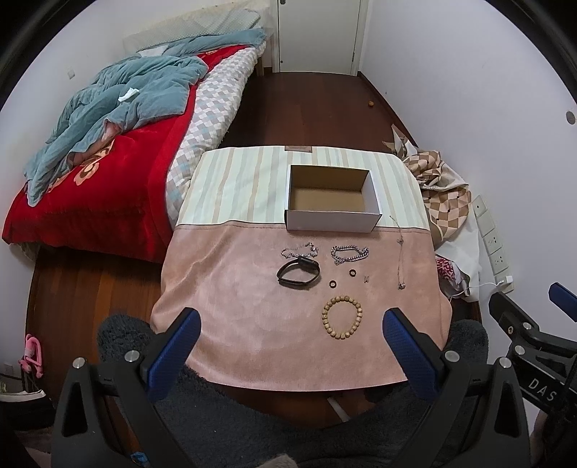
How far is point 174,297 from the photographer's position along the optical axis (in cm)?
36.6

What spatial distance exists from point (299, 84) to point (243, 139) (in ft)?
3.369

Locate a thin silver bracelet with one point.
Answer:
[299, 249]

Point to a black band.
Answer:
(298, 274)

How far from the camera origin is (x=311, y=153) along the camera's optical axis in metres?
0.555

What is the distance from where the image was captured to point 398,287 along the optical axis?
0.393 meters

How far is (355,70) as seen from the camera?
180.2cm

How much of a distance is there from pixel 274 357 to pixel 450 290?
2.610ft

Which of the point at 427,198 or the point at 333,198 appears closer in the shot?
the point at 333,198

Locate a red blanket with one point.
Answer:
(101,187)

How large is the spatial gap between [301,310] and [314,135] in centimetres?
123.7

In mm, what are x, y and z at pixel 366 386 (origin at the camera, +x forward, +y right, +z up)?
(307, 131, -245)

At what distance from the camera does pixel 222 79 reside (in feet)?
2.561

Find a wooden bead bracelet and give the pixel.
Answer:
(342, 321)

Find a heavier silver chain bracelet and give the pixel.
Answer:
(349, 254)

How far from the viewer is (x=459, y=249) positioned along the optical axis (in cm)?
70.6

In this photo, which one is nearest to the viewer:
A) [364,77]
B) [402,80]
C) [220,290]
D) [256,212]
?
[220,290]

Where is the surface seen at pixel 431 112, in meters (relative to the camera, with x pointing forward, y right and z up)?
(0.927, 0.826, 0.773)

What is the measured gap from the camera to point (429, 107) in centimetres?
93.4

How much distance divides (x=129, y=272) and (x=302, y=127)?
4.414ft

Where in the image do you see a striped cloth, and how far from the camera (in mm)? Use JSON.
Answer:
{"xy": [234, 180], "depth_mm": 507}

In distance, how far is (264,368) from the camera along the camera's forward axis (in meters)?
0.326

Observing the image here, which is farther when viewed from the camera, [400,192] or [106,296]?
[106,296]
